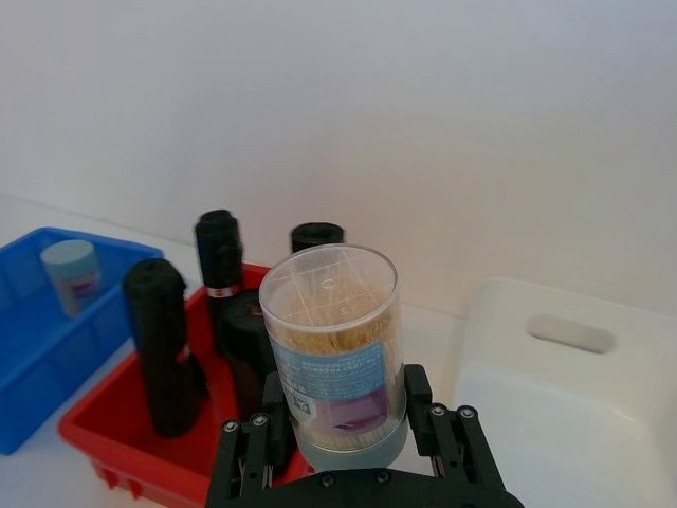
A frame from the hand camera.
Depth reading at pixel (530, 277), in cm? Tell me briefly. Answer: I'd say 46.9 cm.
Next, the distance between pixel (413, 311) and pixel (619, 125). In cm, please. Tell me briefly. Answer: Around 29.4 cm.
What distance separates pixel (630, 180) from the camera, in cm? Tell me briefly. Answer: Estimated at 38.6 cm.
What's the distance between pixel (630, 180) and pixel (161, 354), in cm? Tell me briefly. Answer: Roughly 43.8 cm in a straight line.
